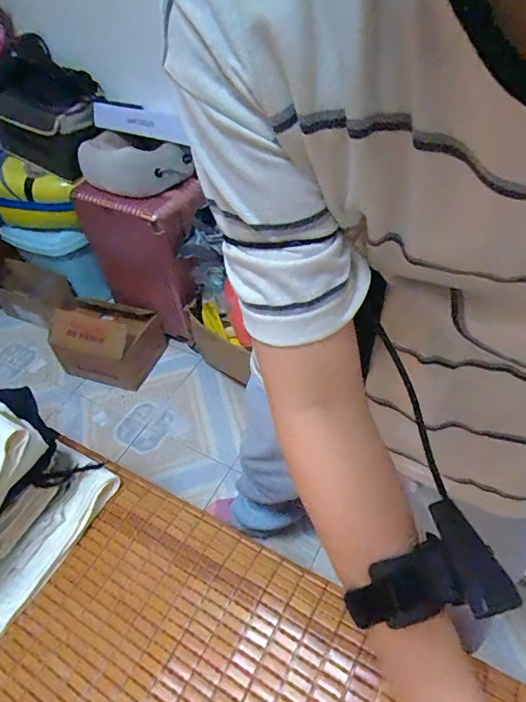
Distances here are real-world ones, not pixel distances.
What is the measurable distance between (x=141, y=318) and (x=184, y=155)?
508 millimetres

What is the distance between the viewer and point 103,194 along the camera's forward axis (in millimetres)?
1251

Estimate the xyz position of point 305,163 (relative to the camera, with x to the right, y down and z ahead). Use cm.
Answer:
(2.1, -9.3, 23.2)

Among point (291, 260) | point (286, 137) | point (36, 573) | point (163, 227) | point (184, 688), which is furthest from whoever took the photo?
point (163, 227)

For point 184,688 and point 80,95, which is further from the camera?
point 80,95

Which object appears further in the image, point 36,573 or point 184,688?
point 36,573

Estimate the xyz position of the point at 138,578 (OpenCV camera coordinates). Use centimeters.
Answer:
(-16.5, 30.2, 62.3)

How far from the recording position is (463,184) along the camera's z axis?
0.729ft

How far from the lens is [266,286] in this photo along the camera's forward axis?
27.6 cm

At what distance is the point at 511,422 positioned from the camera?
42.1cm

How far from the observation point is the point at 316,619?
0.57 m

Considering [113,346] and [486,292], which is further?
[113,346]

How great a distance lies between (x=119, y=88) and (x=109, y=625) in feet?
4.48

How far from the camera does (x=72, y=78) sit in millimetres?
1324

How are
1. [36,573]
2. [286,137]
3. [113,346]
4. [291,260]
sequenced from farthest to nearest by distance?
1. [113,346]
2. [36,573]
3. [291,260]
4. [286,137]

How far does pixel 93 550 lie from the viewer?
0.65 meters

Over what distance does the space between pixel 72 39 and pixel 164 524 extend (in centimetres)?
140.7

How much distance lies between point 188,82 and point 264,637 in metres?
0.58

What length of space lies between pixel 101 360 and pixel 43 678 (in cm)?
94.5

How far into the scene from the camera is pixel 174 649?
0.56m

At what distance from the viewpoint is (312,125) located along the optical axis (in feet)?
0.70

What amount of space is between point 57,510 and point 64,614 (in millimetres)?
133

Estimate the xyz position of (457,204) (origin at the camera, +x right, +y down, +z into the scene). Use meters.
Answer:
(0.097, -0.073, 0.234)
